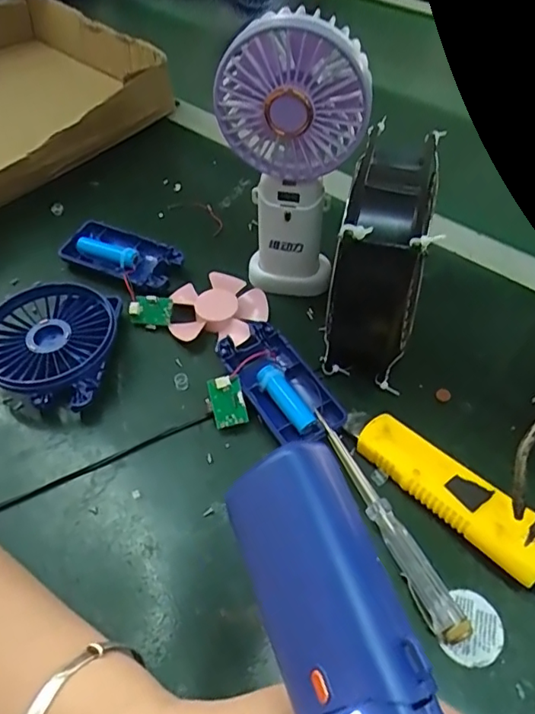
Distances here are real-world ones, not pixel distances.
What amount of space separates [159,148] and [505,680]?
51.5 cm

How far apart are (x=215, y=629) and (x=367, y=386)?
17.2cm

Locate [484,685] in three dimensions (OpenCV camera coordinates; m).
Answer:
(0.102, 0.155, 0.261)

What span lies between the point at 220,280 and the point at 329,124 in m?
0.136

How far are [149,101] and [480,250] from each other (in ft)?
1.127

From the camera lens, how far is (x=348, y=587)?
0.161 metres

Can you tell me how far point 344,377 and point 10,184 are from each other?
0.319 metres

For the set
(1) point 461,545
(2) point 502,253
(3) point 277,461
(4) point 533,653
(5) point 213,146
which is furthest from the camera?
(5) point 213,146

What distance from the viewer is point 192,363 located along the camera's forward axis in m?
0.379

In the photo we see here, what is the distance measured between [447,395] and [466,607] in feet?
0.424

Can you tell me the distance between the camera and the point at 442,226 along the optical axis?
44.6 centimetres

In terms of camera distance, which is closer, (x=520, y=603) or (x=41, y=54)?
(x=520, y=603)

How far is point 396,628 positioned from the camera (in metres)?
0.159

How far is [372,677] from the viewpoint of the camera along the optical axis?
0.151 meters

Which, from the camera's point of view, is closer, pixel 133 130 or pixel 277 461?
pixel 277 461

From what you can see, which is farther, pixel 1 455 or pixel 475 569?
pixel 1 455

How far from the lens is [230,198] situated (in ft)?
1.611

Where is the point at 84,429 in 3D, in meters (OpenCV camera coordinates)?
(-0.116, 0.046, 0.352)

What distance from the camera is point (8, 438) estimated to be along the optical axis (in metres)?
0.346

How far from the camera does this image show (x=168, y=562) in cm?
29.8

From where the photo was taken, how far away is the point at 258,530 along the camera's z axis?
187mm

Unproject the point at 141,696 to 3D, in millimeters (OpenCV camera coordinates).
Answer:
(-46, 125, 205)

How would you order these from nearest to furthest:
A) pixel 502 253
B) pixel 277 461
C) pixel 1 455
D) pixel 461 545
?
1. pixel 277 461
2. pixel 461 545
3. pixel 1 455
4. pixel 502 253
